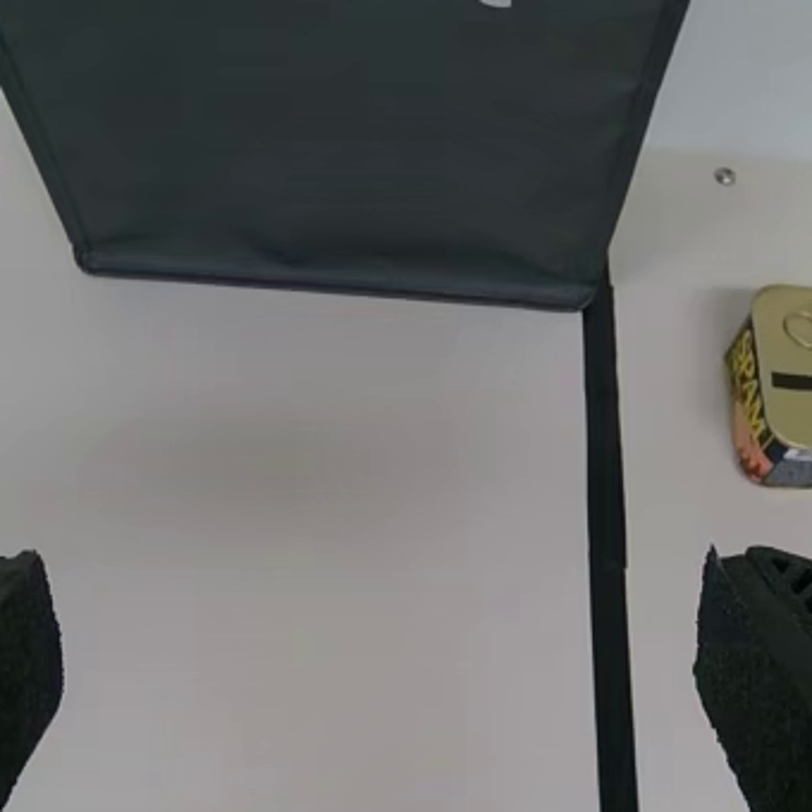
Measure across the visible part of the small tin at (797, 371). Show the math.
Real span: about 10.6 cm
Endpoints: (790, 288), (808, 485)
Apparent span = sqrt((808 - 790)^2 + (485 - 288)^2) = 198 px
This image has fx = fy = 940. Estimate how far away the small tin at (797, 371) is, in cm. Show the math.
Depth = focal length * real span / apparent span = 940 * 10.6 / 198 = 50.3 cm
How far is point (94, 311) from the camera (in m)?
0.51
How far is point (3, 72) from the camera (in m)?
0.41
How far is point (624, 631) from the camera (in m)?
0.46
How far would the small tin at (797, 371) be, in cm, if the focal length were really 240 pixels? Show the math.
Depth = focal length * real span / apparent span = 240 * 10.6 / 198 = 12.8 cm
